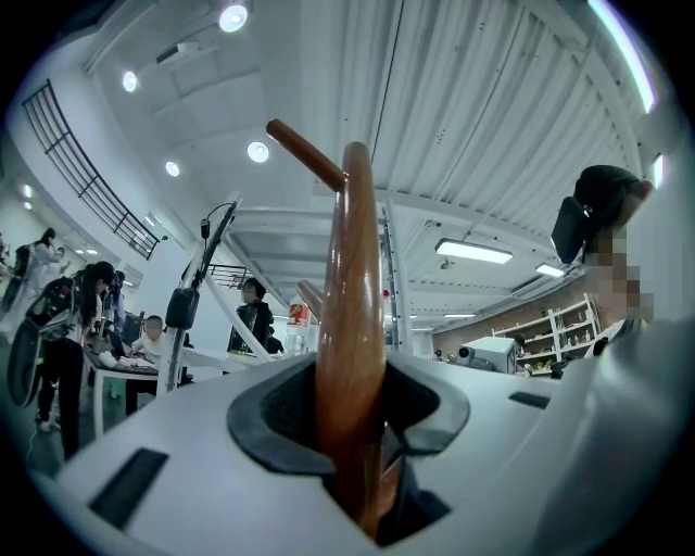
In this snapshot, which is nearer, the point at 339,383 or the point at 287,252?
the point at 339,383

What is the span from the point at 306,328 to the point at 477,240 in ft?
8.775

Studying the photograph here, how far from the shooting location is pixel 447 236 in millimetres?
2046

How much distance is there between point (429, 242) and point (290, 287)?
2.039m

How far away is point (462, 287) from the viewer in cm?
365.0

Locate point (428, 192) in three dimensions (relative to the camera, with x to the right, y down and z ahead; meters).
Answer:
(0.826, -0.860, 1.487)

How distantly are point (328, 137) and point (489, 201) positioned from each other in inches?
71.70

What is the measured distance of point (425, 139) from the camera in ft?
3.323

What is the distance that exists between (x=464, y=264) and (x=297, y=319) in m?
3.256

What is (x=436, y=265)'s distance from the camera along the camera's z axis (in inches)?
110.62

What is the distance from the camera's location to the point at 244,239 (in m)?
0.558

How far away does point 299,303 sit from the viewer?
441mm

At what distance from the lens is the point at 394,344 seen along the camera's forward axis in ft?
1.162

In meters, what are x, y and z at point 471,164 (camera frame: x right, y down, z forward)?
(1.127, -1.019, 1.110)

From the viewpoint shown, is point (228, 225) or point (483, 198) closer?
point (228, 225)

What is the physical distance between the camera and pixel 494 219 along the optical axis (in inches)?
62.50

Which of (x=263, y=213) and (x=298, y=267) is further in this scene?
(x=298, y=267)
